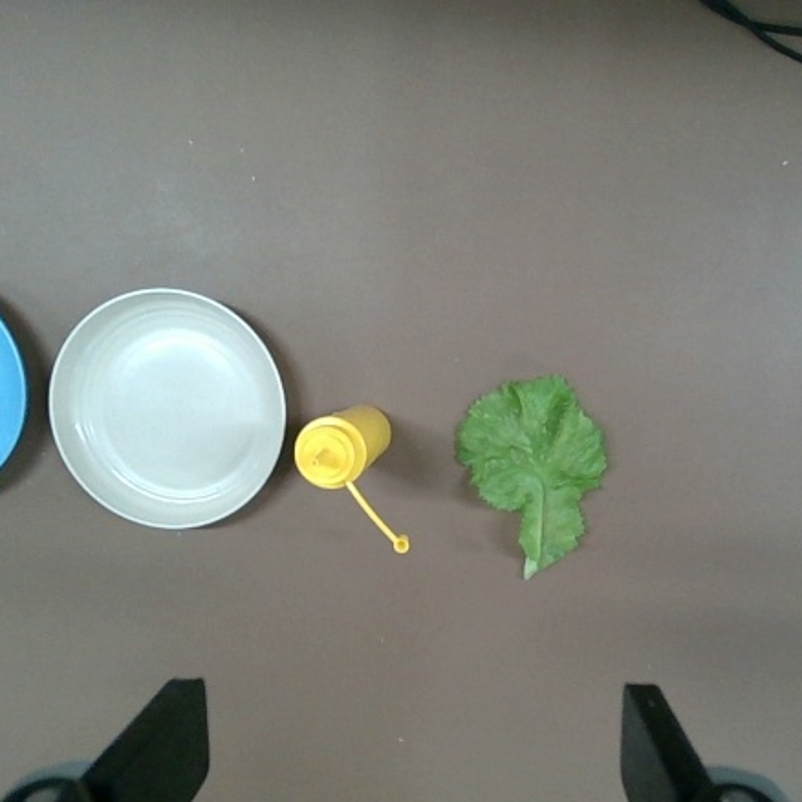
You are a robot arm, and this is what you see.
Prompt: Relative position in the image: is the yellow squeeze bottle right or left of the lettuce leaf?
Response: left

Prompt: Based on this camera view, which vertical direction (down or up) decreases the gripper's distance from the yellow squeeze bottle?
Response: up

